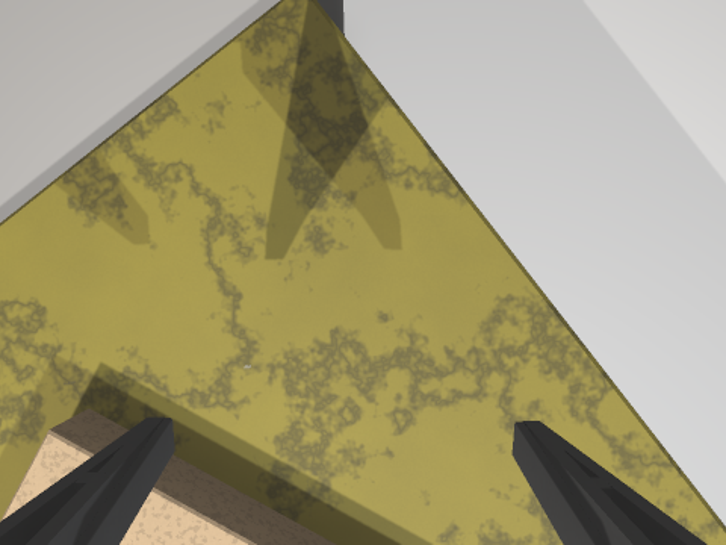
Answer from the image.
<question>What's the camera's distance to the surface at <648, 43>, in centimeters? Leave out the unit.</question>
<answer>91.7</answer>
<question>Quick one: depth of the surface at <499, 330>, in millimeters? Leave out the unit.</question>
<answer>172</answer>
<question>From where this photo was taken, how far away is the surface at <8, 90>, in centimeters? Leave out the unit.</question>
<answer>89.2</answer>
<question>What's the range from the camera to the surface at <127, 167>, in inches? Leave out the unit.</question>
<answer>6.6</answer>
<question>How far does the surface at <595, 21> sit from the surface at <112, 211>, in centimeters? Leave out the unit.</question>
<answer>99.7</answer>
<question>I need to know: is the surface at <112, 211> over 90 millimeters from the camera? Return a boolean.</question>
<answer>True</answer>
